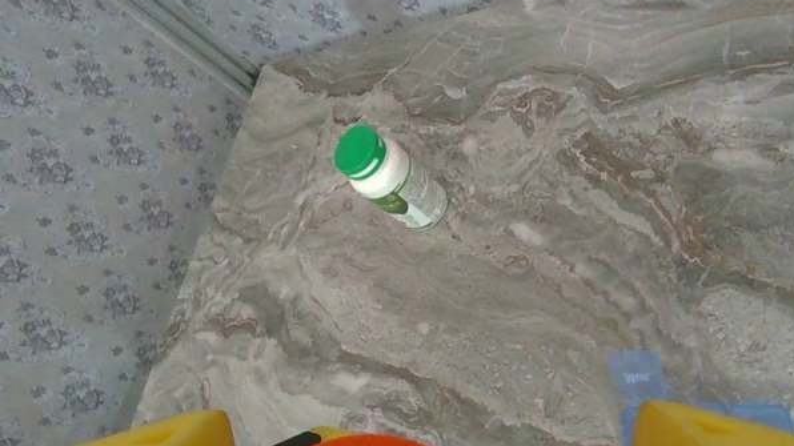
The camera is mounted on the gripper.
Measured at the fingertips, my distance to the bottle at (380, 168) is 317 mm.
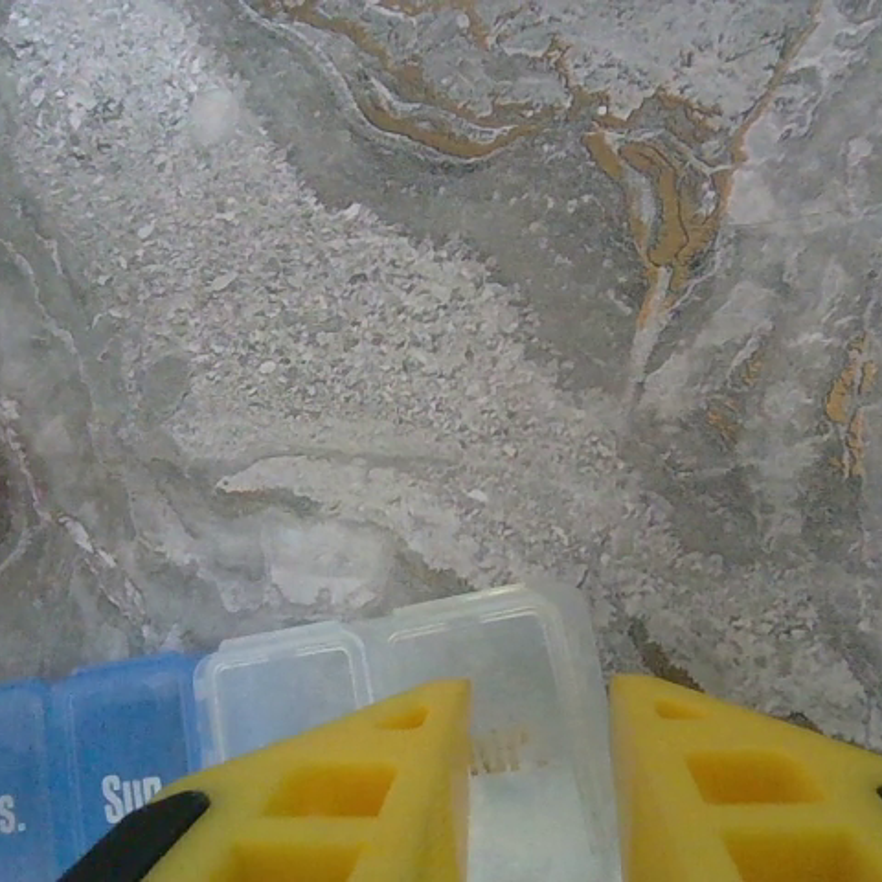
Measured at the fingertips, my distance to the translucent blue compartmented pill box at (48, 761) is 82 mm.
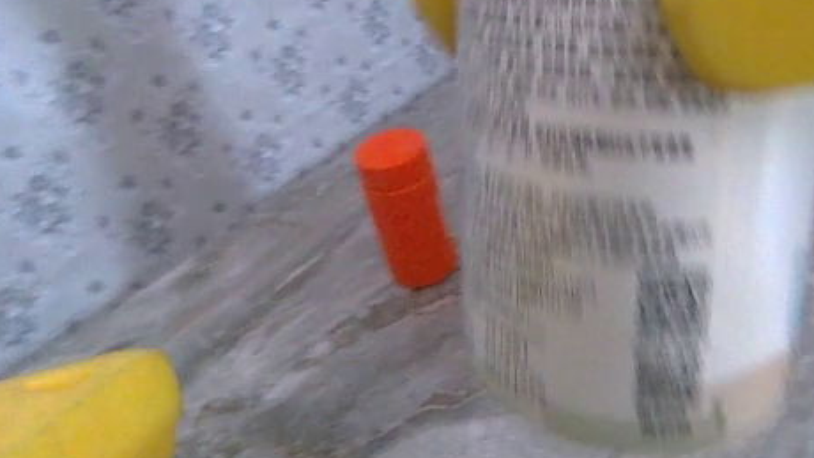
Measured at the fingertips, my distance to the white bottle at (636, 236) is 29 mm.
